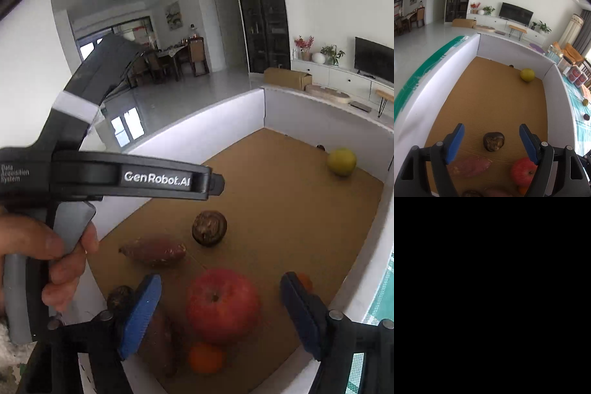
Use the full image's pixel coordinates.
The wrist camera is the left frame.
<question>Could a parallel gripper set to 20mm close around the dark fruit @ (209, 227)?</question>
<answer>no</answer>
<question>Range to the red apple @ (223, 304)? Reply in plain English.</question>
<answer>I'd estimate 147mm.</answer>
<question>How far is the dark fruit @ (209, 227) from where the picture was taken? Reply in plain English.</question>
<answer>The dark fruit @ (209, 227) sits about 216mm away.</answer>
